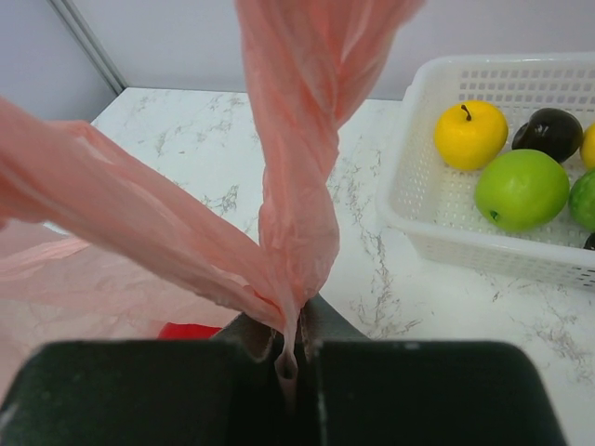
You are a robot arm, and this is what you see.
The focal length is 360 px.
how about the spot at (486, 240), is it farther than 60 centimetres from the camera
No

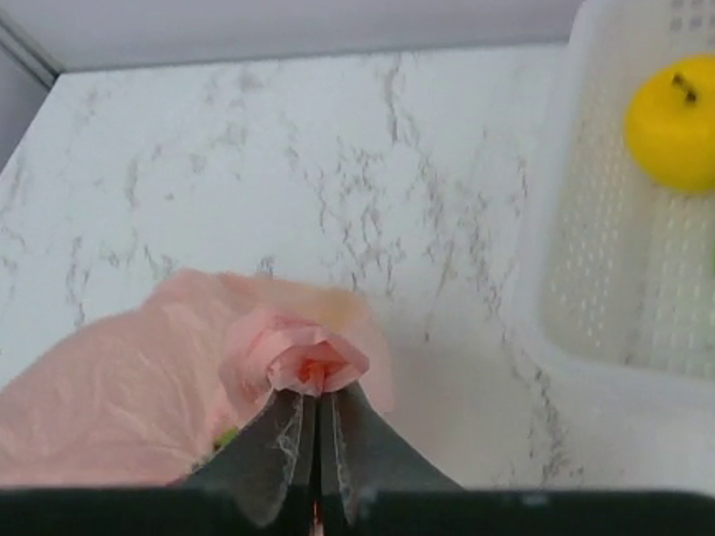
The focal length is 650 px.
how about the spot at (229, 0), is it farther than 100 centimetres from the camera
No

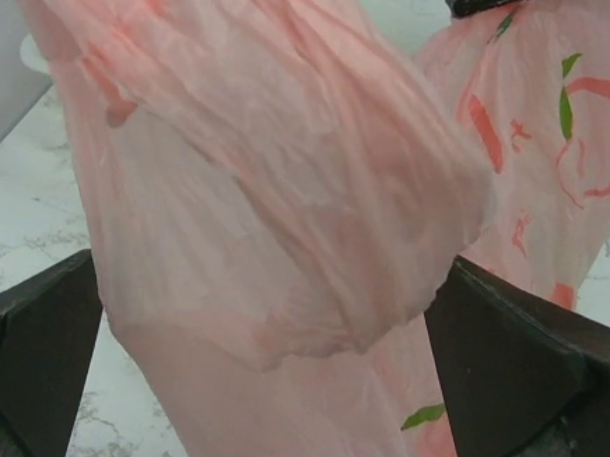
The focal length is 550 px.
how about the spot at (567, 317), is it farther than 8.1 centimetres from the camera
Yes

